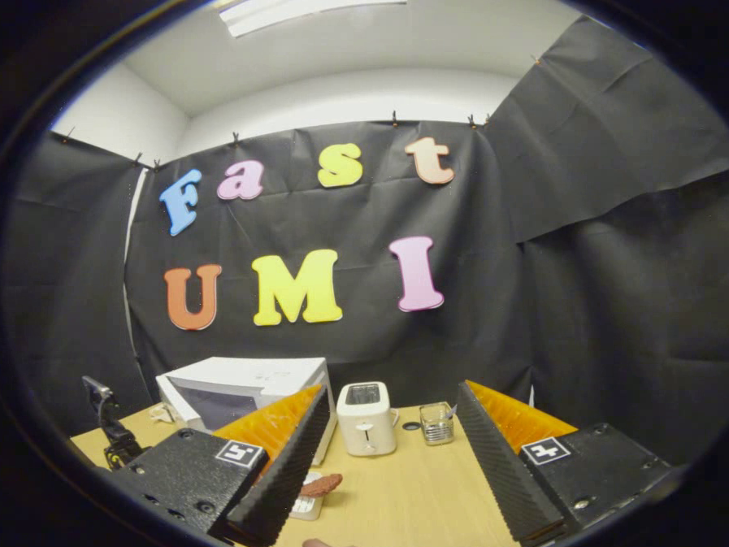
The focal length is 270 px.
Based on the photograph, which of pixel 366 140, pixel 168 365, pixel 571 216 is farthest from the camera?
pixel 366 140

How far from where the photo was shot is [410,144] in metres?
1.11

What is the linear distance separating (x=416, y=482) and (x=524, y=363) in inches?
30.37

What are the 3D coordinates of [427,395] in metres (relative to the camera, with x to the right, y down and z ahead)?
(0.243, 0.548, 0.911)

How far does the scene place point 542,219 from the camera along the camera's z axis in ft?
2.62

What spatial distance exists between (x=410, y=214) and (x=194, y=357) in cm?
116.2

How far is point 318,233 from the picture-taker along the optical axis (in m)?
1.05

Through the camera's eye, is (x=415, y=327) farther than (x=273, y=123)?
No

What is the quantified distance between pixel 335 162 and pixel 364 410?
1.11 meters

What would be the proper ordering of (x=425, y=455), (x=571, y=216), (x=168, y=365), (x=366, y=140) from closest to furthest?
(x=425, y=455)
(x=571, y=216)
(x=168, y=365)
(x=366, y=140)

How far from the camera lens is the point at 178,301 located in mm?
940

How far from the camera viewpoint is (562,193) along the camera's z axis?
26.37 inches

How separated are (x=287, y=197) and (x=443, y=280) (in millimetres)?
777

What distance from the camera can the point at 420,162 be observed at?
3.557ft

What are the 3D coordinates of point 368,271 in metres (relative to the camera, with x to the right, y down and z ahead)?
(0.016, -0.011, 1.012)

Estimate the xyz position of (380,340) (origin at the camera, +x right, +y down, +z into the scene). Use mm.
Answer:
(60, 287, 960)

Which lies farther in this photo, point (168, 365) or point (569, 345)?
point (168, 365)

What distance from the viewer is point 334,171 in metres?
1.10

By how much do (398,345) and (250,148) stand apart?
4.194ft

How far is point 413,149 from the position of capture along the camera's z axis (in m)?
1.10

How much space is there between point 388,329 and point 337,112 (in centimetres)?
137.0

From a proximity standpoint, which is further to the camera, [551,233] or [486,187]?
[486,187]

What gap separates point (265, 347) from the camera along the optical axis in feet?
3.11
